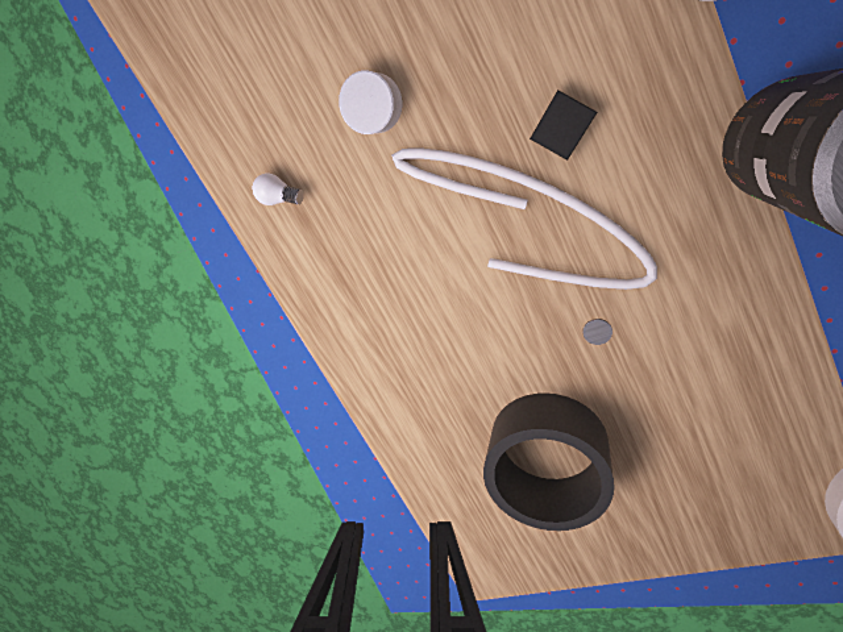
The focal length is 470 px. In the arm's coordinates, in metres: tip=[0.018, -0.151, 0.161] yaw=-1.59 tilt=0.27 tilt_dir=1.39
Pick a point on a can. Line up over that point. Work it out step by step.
Can: pixel (792, 148)
Where the gripper would land: (497, 277)
Error right in the image: about 0.126 m
Error up in the image: about 0.095 m
Image right, in the arm's axes = (cos(yaw), sin(yaw)) = (cos(-1.59), sin(-1.59)) = (-0.019, -1.000)
Image up, in the arm's axes = (-sin(yaw), cos(yaw)) = (1.000, -0.019)
Move = error right * image right + error up * image up = 0.126 * (-0.019, -1.000) + 0.095 * (1.000, -0.019) = (0.093, -0.128) m
New position = tip + move = (0.018, -0.151) + (0.093, -0.128) = (0.111, -0.279) m
Length of the move = sqrt(0.093^2 + (-0.128)^2) = 0.158 m
Lined up already (within 0.02 m)? 0.158 >= 0.02, so no
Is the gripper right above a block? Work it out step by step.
Block: pixel (563, 125)
Where the gripper would land: (497, 277)
Error right in the image: about 0.036 m
Error up in the image: about 0.103 m
Image right, in the arm's axes = (cos(yaw), sin(yaw)) = (cos(-1.59), sin(-1.59)) = (-0.019, -1.000)
Image up, in the arm's axes = (-sin(yaw), cos(yaw)) = (1.000, -0.019)
Move = error right * image right + error up * image up = 0.036 * (-0.019, -1.000) + 0.103 * (1.000, -0.019) = (0.102, -0.038) m
New position = tip + move = (0.018, -0.151) + (0.102, -0.038) = (0.120, -0.189) m
Length of the move = sqrt(0.102^2 + (-0.038)^2) = 0.109 m
Lined up (within 0.02 m)? 0.109 >= 0.02, so no
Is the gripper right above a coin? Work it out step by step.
Coin: pixel (597, 331)
Where the gripper would land: (497, 277)
Error right in the image: about 0.074 m
Error up in the image: about -0.035 m
Image right, in the arm's axes = (cos(yaw), sin(yaw)) = (cos(-1.59), sin(-1.59)) = (-0.019, -1.000)
Image up, in the arm's axes = (-sin(yaw), cos(yaw)) = (1.000, -0.019)
Move = error right * image right + error up * image up = 0.074 * (-0.019, -1.000) + (-0.035) * (1.000, -0.019) = (-0.036, -0.073) m
New position = tip + move = (0.018, -0.151) + (-0.036, -0.073) = (-0.018, -0.224) m
Length of the move = sqrt((-0.036)^2 + (-0.073)^2) = 0.081 m
Lined up (within 0.02 m)? 0.081 >= 0.02, so no
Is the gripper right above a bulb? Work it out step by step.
Bulb: pixel (275, 191)
Where the gripper would land: (497, 277)
Error right in the image: about -0.162 m
Error up in the image: about 0.061 m
Image right, in the arm's axes = (cos(yaw), sin(yaw)) = (cos(-1.59), sin(-1.59)) = (-0.019, -1.000)
Image up, in the arm's axes = (-sin(yaw), cos(yaw)) = (1.000, -0.019)
Move = error right * image right + error up * image up = -0.162 * (-0.019, -1.000) + 0.061 * (1.000, -0.019) = (0.064, 0.161) m
New position = tip + move = (0.018, -0.151) + (0.064, 0.161) = (0.082, 0.010) m
Length of the move = sqrt(0.064^2 + 0.161^2) = 0.173 m
Lined up (within 0.02 m)? 0.173 >= 0.02, so no
